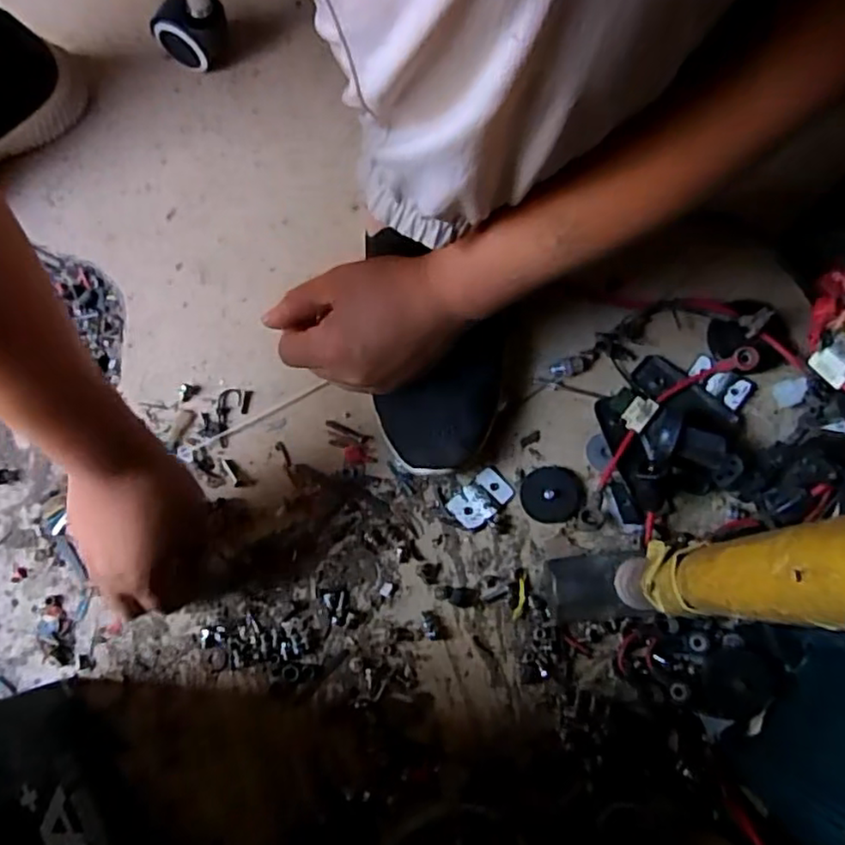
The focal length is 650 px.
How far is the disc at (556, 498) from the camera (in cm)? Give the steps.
Edge pixels: (519, 494), (586, 494)
Actual size ~ 4.8 cm
Size in pixels = 586 - 519 = 67 px
Depth = focal length * actual size / size in pixels = 650 * 4.8 / 67 = 46.6 cm
